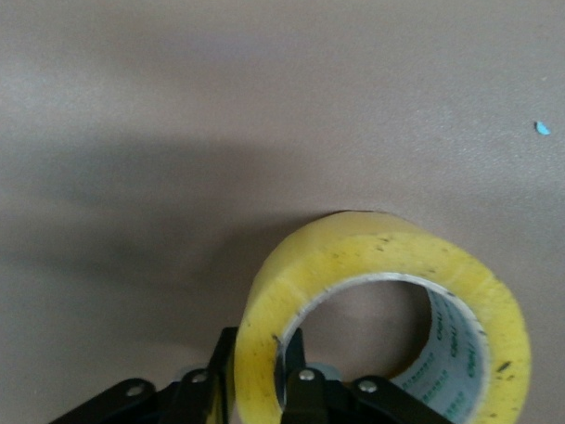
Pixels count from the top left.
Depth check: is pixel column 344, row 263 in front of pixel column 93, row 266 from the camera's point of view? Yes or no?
Yes

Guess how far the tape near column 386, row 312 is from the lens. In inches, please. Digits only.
6.9

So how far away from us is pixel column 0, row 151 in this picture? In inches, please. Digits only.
7.1

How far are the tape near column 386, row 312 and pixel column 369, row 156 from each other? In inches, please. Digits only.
3.0

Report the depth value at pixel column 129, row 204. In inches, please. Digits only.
7.0

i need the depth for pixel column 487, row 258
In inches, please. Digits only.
6.5

